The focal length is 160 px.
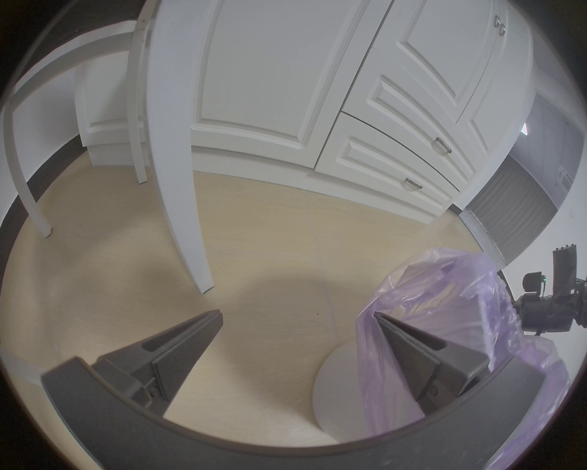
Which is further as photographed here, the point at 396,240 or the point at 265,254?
the point at 396,240

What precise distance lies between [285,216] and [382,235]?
348mm

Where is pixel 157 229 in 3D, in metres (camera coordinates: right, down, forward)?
(-0.281, -0.014, 0.267)

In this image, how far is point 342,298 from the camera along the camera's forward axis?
30.5 centimetres

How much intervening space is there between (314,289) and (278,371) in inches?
6.34

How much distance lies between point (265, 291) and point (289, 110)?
1.310ft

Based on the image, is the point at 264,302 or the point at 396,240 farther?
the point at 396,240

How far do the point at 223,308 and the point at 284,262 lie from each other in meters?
0.147

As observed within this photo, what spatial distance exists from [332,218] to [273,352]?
0.380 meters

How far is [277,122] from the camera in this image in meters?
0.336

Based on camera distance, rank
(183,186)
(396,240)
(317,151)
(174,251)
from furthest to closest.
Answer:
(396,240)
(317,151)
(174,251)
(183,186)

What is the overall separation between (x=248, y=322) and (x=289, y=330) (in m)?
0.068

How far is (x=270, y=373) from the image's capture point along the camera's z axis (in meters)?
0.185

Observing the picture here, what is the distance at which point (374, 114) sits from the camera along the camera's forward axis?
320mm

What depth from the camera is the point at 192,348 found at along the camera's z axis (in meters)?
0.058

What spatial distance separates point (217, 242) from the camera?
0.299 m

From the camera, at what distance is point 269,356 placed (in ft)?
0.658

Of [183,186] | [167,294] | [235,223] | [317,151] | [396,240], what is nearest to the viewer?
[183,186]

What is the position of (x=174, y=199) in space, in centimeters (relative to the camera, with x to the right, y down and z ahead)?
(-8.5, -2.6, 9.6)

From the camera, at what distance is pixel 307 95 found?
28.9 centimetres

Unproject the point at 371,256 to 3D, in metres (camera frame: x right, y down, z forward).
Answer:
(0.223, 0.058, 0.416)

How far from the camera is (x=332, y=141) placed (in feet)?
1.256
